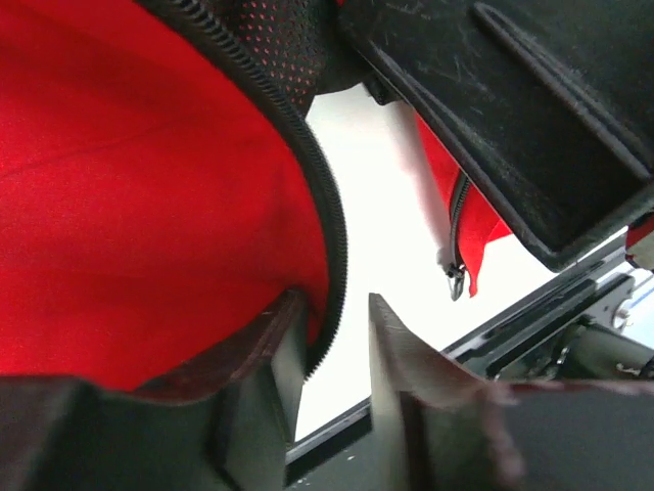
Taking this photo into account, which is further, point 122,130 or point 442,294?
point 442,294

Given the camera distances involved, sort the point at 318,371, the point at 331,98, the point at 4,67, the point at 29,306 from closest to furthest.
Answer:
the point at 4,67
the point at 29,306
the point at 331,98
the point at 318,371

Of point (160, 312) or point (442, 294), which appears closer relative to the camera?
point (160, 312)

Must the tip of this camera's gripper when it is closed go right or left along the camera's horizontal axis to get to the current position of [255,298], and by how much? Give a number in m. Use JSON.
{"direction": "left", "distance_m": 0.027}

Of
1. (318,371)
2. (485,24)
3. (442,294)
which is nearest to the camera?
(485,24)

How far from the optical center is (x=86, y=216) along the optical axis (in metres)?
0.139

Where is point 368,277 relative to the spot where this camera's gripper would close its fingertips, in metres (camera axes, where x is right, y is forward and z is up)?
(0.017, 0.064, 0.003)

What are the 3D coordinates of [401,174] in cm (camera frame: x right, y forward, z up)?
(3.4, 20.3, 3.3)

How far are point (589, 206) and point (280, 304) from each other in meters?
0.081

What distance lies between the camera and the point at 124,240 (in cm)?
14.7

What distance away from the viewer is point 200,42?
96 mm

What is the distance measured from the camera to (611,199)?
86 millimetres

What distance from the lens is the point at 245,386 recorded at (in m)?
0.073

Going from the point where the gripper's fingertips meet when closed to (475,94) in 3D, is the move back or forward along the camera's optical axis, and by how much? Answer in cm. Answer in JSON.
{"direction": "back", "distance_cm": 4.8}

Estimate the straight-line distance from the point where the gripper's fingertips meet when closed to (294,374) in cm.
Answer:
3.4

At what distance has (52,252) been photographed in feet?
0.458

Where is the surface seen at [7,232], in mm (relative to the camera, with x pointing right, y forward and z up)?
(-92, 132, 4)

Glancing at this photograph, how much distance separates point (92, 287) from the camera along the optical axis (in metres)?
0.148

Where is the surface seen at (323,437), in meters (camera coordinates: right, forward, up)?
(-0.002, 0.235, -0.102)

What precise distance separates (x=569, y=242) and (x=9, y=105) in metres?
0.145

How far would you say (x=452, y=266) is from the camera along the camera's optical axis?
24.3cm

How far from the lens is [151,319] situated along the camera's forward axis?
0.156m

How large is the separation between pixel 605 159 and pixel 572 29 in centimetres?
2.7

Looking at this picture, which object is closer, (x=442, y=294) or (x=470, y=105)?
(x=470, y=105)

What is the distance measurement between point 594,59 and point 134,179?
0.128m

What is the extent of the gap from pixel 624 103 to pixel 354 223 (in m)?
0.125

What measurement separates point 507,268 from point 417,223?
0.311 ft
